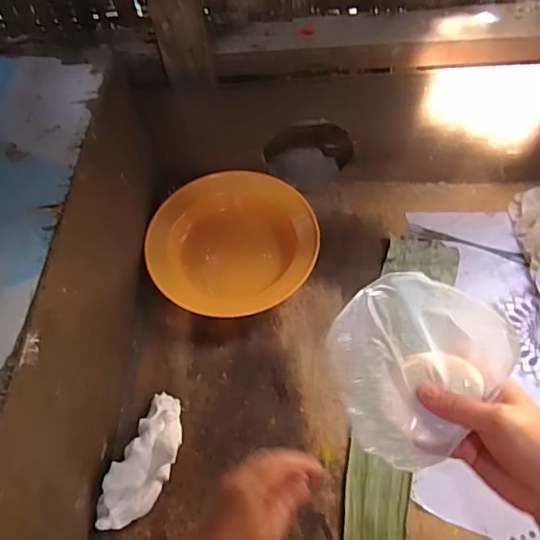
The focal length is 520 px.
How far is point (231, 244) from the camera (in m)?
0.655
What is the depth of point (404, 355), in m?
0.328
